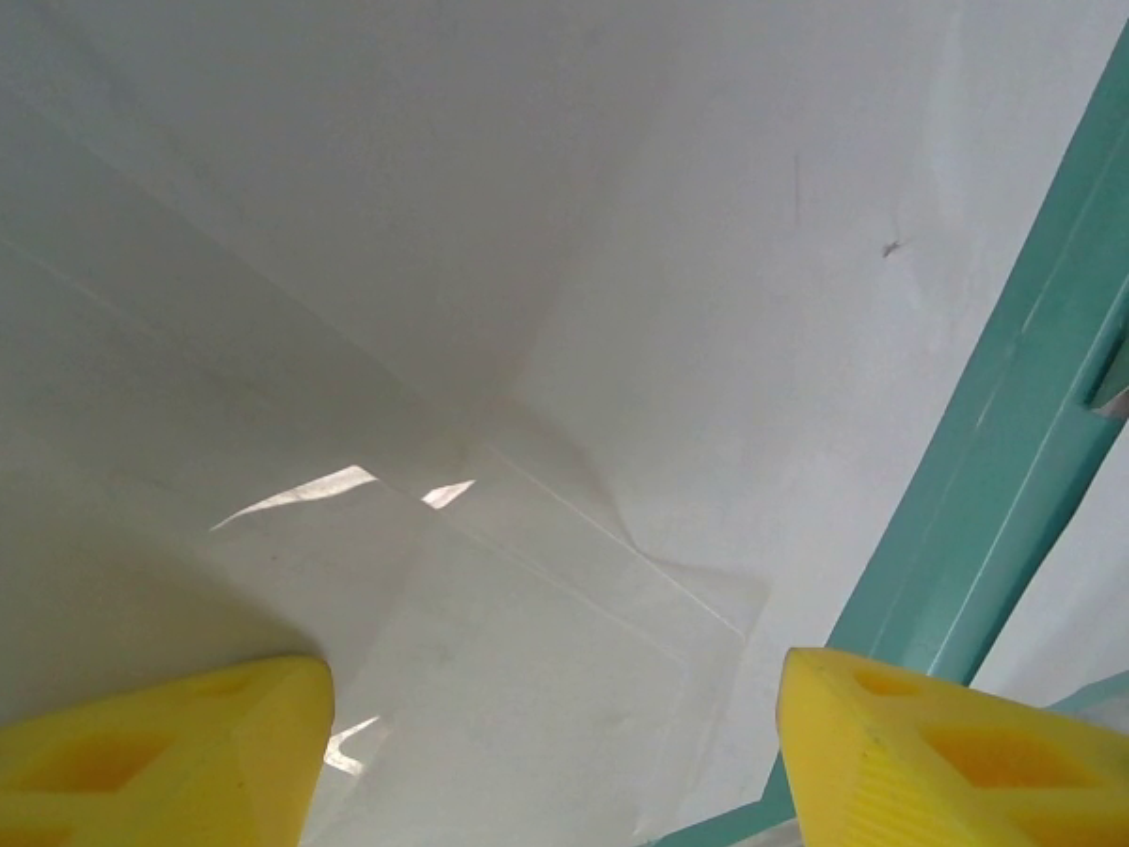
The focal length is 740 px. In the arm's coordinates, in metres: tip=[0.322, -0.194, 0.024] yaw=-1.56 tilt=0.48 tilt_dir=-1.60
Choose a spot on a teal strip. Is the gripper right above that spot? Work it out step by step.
Teal strip: at (1018, 448)
Spot straight below the gripper: (513, 639)
Offset right in the picture ≈ 0.108 m
Offset up in the picture ≈ 0.001 m
Picture right, in the arm's axes = (cos(yaw), sin(yaw)) = (cos(-1.56), sin(-1.56)) = (0.011, -1.000)
Picture up, in the arm's axes = (-sin(yaw), cos(yaw)) = (1.000, 0.011)
Move = offset right × picture right + offset up × picture up = 0.108 × (0.011, -1.000) + 0.001 × (1.000, 0.011) = (0.002, -0.108) m
Goal = tip + move = (0.322, -0.194) + (0.002, -0.108) = (0.324, -0.302) m
Length of the move = √(0.002² + (-0.108)²) = 0.108 m
Lined up (within 0.02 m)? 0.108 ≥ 0.02, so no
